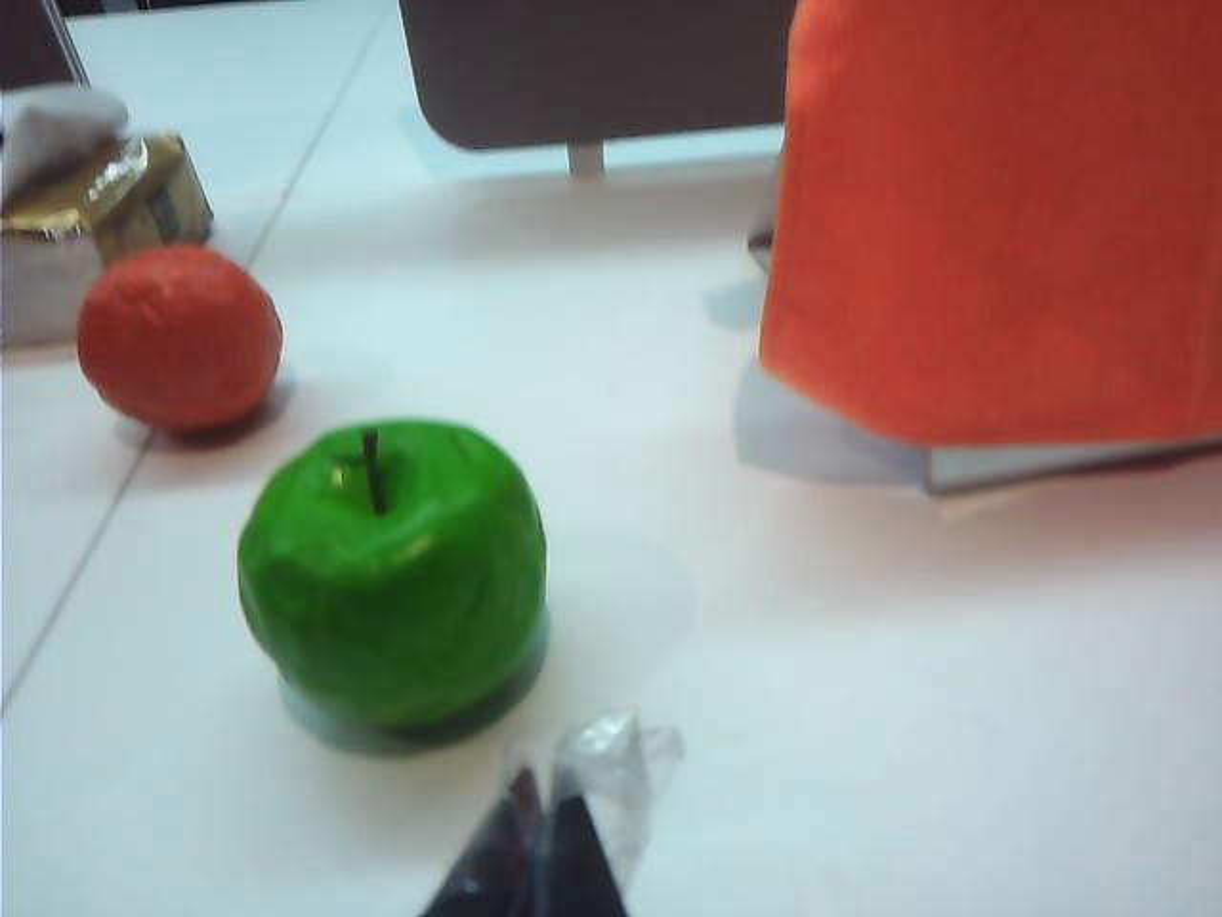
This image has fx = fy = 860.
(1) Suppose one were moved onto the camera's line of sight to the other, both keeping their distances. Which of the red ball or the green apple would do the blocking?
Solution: the green apple
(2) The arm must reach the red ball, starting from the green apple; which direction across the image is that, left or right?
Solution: left
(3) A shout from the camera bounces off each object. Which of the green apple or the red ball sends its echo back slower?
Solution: the red ball
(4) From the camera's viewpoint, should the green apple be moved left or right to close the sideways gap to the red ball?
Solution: left
